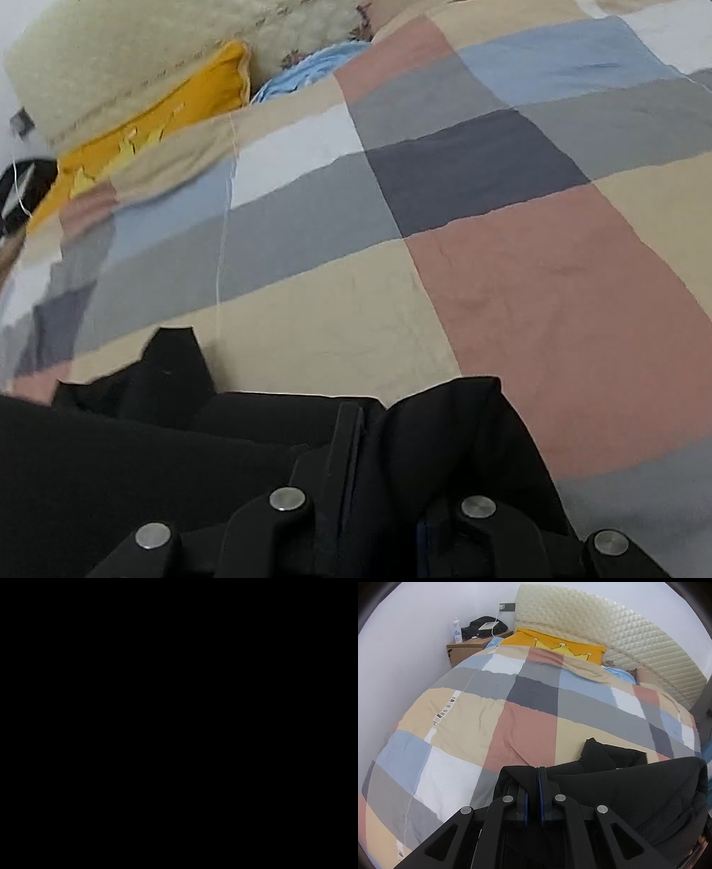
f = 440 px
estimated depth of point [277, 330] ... 14.3 in
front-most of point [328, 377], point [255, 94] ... point [328, 377]
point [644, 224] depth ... 11.3 in
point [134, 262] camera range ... 22.0 in
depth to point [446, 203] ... 15.1 in
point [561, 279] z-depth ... 11.3 in
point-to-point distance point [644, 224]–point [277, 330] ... 12.4 in
